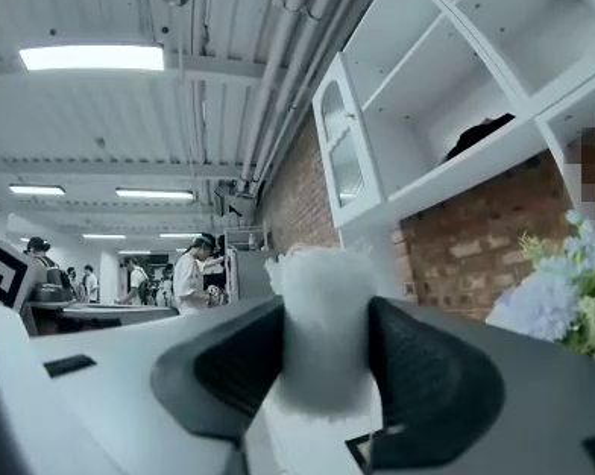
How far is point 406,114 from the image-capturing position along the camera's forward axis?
0.647 m

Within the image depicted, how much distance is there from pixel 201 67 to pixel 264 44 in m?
0.547

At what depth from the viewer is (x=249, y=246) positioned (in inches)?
115.18

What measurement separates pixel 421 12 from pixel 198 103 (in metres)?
2.173

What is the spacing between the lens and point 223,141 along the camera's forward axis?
8.875 ft

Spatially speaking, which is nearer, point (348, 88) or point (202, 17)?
point (348, 88)

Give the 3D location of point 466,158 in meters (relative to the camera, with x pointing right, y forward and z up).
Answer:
(0.324, 0.351, 0.139)

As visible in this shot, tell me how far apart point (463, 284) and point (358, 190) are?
477mm

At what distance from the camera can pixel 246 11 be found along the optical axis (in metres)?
1.134

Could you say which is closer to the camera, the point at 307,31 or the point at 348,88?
the point at 348,88

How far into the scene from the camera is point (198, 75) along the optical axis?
1.459 metres

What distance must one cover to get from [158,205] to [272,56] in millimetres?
3917

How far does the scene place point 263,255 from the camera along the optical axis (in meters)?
2.787

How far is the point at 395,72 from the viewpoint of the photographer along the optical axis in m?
0.467

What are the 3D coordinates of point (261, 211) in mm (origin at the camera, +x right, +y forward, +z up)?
(-590, 3770, 412)

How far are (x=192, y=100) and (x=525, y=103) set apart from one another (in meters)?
2.506

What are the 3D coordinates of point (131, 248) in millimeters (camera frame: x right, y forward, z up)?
(-3068, 3914, -310)

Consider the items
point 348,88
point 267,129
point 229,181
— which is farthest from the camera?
point 229,181

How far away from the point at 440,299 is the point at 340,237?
0.439 m

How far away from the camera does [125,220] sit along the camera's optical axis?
401.9 centimetres

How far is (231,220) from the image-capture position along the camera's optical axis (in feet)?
13.772

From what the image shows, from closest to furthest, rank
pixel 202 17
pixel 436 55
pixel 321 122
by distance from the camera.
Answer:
pixel 436 55 → pixel 321 122 → pixel 202 17

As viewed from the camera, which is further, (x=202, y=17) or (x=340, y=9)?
(x=202, y=17)
